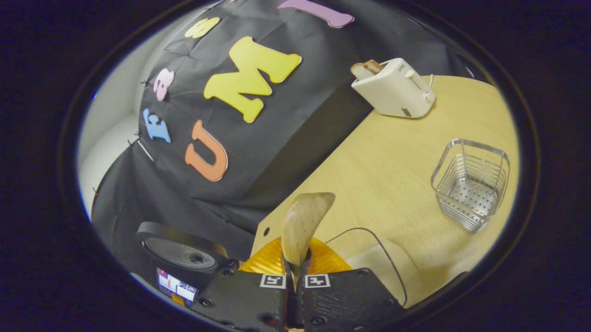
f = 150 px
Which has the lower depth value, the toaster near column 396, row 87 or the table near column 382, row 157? toaster
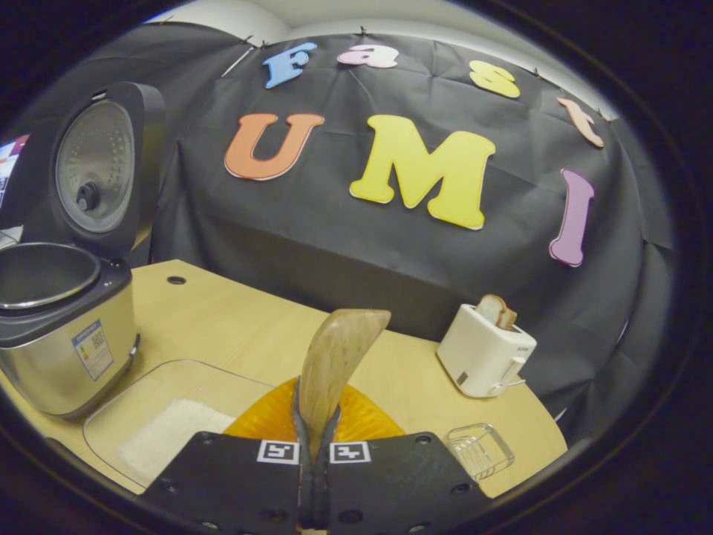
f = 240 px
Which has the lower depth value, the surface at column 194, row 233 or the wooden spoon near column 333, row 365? wooden spoon near column 333, row 365
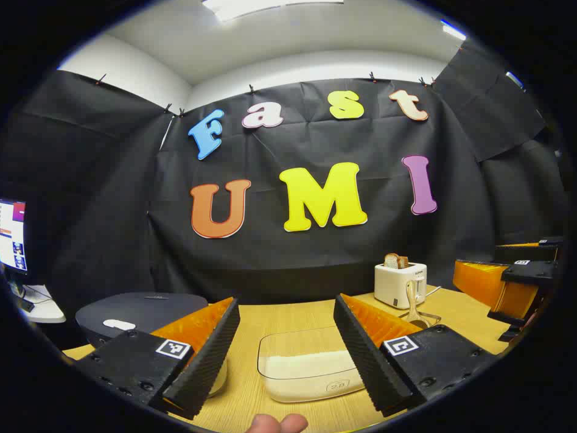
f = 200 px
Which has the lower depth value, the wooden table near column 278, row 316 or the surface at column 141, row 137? wooden table near column 278, row 316
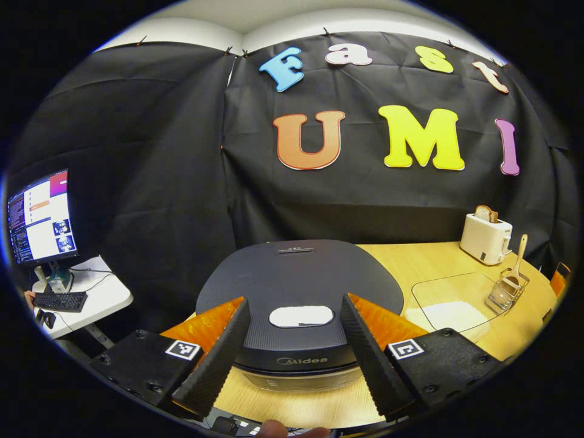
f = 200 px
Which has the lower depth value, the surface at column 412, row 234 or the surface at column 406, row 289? surface at column 406, row 289
